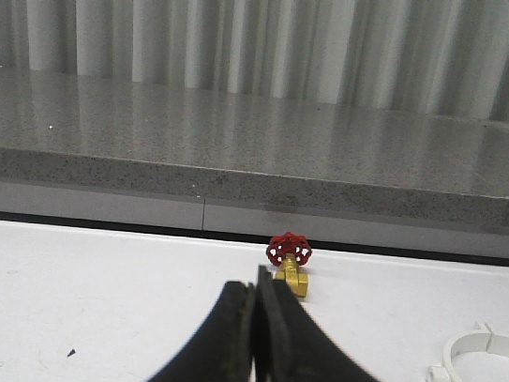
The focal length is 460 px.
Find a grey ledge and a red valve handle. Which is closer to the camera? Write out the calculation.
Grey ledge: at (268, 164), depth ≈ 59.2 cm
Red valve handle: at (295, 244), depth ≈ 52.2 cm
Compare the depths: 52.2 < 59.2
Answer: red valve handle
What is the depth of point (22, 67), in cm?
114.5
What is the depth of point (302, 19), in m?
1.063
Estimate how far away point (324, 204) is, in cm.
56.9
